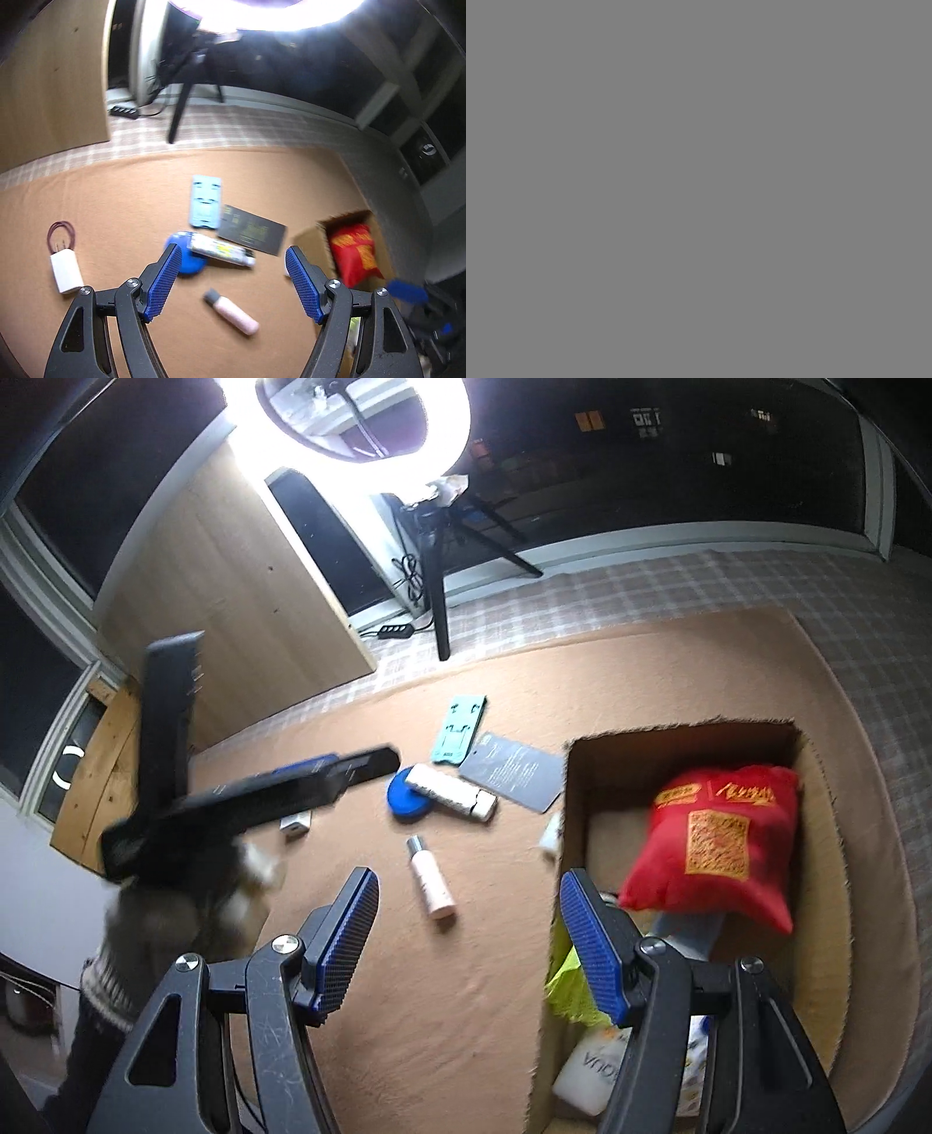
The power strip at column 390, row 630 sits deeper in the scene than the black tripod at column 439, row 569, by 6 inches.
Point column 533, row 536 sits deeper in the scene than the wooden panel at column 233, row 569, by 4 inches.
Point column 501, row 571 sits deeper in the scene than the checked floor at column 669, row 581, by 5 inches.
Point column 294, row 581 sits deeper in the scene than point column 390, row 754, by 8 inches.
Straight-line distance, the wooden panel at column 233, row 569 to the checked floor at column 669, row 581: 24 inches.
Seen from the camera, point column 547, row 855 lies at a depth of 11 inches.
